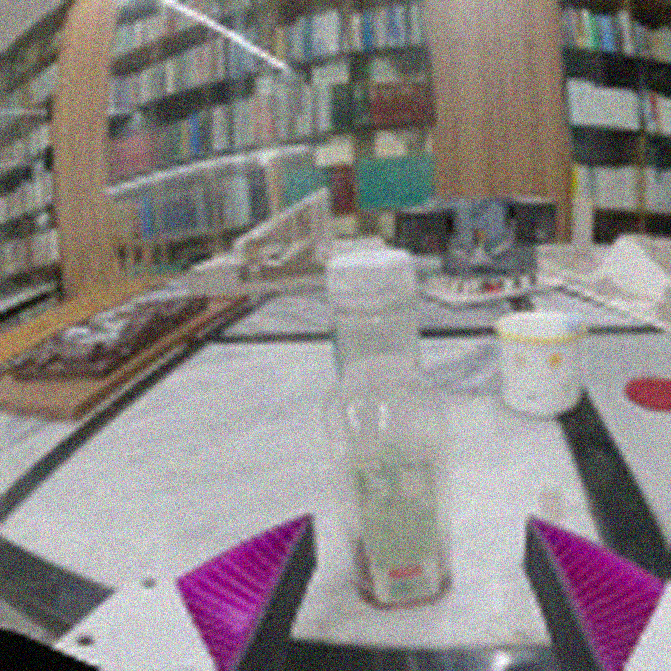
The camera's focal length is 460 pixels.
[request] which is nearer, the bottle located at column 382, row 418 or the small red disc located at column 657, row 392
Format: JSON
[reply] {"value": "bottle"}
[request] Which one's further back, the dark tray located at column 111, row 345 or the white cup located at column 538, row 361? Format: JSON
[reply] {"value": "dark tray"}
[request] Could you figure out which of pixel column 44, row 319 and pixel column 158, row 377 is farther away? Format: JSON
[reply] {"value": "pixel column 44, row 319"}
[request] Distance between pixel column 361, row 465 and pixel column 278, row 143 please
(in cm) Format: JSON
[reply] {"value_cm": 265.5}
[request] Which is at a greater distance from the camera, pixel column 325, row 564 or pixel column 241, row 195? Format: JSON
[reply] {"value": "pixel column 241, row 195"}
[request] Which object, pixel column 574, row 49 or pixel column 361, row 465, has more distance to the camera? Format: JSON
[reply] {"value": "pixel column 574, row 49"}
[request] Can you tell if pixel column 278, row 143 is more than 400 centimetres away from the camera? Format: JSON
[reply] {"value": false}
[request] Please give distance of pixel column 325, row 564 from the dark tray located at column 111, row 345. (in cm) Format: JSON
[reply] {"value_cm": 58.1}
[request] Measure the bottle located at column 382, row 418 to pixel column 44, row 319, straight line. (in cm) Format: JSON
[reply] {"value_cm": 193.4}
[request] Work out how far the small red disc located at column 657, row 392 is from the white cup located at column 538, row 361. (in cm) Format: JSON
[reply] {"value_cm": 18.1}
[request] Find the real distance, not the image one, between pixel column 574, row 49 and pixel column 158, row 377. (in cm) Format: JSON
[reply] {"value_cm": 262.9}
